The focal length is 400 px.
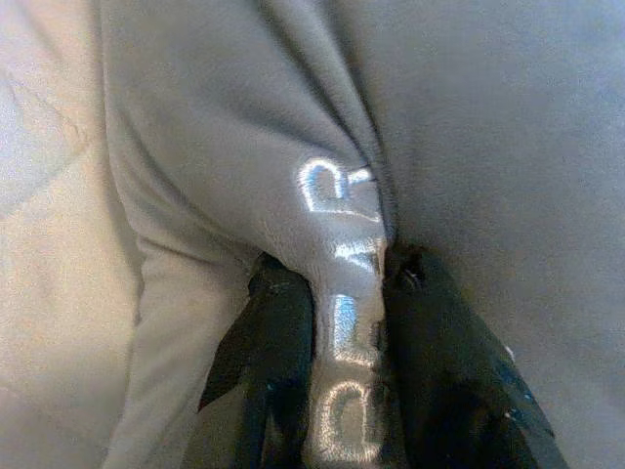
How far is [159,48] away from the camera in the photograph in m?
0.091

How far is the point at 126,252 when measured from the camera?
5.88 inches

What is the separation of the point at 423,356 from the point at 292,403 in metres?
0.022

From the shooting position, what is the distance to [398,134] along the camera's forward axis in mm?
89

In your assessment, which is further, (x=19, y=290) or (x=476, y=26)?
(x=19, y=290)

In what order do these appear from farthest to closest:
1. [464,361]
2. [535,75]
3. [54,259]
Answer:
[54,259] > [535,75] > [464,361]

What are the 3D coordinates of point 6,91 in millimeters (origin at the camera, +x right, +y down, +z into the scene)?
(-121, -56, 154)

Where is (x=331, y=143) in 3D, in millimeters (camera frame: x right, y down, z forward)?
(3, -20, 88)

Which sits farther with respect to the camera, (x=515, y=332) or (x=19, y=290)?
(x=19, y=290)

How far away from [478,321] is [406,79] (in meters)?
0.051

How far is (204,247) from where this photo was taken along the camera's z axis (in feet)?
0.352

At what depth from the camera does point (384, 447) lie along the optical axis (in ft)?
0.228

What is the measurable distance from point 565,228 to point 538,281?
0.013 m

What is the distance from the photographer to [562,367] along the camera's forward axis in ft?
0.289

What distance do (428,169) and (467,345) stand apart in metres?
0.041

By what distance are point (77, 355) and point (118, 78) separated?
0.277ft

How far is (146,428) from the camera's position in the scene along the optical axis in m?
0.107

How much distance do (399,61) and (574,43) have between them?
0.035m

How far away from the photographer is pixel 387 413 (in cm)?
7.1

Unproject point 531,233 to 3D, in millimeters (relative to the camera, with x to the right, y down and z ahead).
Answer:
(47, -1, 87)

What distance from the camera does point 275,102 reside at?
8.5cm

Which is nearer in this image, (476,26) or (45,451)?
(476,26)

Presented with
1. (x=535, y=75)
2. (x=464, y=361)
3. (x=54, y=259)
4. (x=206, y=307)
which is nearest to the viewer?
(x=464, y=361)
